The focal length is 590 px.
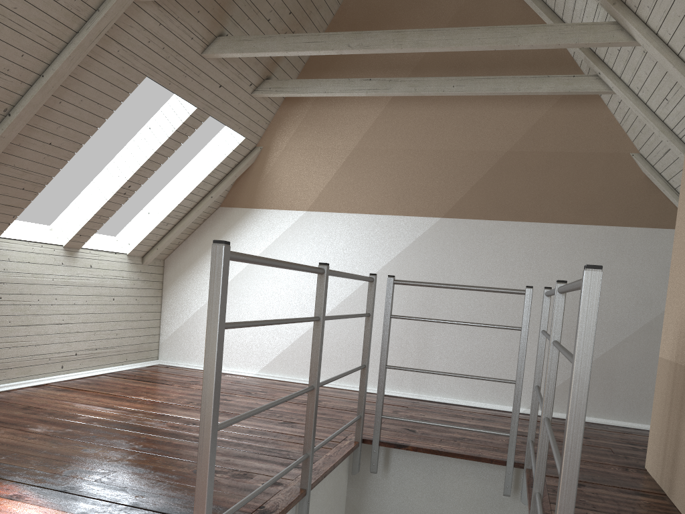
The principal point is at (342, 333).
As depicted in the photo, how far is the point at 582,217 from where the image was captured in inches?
152

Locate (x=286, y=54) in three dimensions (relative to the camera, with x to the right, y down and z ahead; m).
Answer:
(-0.28, -1.39, 2.93)

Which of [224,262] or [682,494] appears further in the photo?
[682,494]

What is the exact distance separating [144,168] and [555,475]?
9.33ft

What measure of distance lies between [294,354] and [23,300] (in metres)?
1.86

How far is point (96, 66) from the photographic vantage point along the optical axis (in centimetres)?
266

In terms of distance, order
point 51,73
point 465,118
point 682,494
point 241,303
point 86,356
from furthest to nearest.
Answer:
point 241,303 > point 86,356 > point 465,118 > point 51,73 > point 682,494

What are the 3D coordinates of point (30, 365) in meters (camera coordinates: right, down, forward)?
(-1.87, 0.19, 3.53)

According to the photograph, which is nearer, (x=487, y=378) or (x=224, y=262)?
(x=224, y=262)

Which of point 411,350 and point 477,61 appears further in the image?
point 411,350

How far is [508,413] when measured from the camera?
3981 millimetres

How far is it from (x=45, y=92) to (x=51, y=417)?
1.48m

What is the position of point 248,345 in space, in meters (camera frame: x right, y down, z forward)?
(-0.73, 0.09, 4.59)

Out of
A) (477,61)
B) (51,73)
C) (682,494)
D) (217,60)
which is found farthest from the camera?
(477,61)

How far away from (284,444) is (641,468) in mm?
1722

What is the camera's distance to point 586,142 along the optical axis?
354cm

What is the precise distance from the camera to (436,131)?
3.76 metres

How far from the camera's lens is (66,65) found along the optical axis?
250 cm

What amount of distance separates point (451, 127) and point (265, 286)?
5.86ft

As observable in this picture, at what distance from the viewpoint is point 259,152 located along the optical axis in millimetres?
4205

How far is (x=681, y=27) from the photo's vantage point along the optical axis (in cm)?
220

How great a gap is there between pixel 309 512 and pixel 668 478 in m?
1.50

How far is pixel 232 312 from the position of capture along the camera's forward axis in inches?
182
